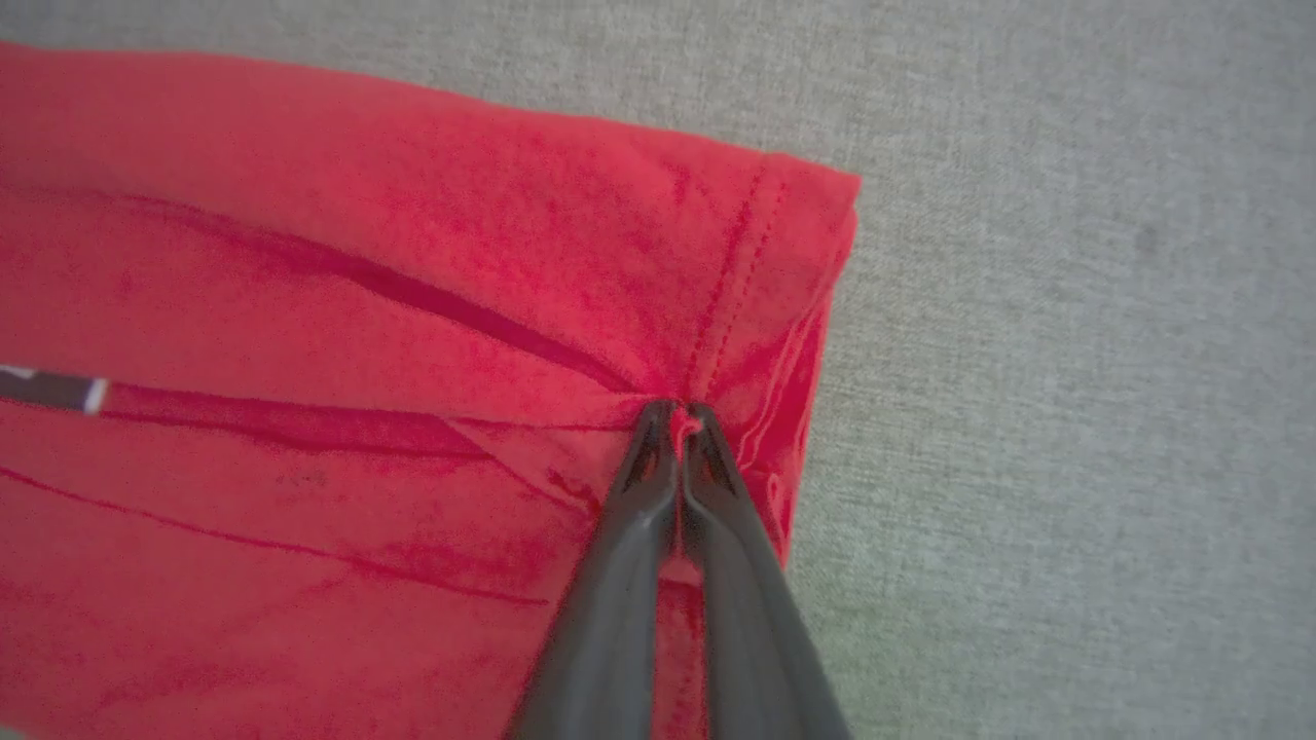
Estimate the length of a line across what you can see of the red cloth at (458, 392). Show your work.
Real size ≈ 14.6 cm
Endpoints: (109, 392), (812, 392)
Size in pixels = 812 - 109 = 703 px
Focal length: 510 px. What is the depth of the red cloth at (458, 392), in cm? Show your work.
Distance = focal length · real size / size in pixels = 510 · 14.6 / 703 = 10.6 cm
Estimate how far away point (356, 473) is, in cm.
10.0
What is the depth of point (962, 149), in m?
0.109
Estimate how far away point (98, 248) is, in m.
0.102
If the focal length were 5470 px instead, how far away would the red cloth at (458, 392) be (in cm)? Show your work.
Distance = focal length · real size / size in pixels = 5470 · 14.6 / 703 = 113.6 cm
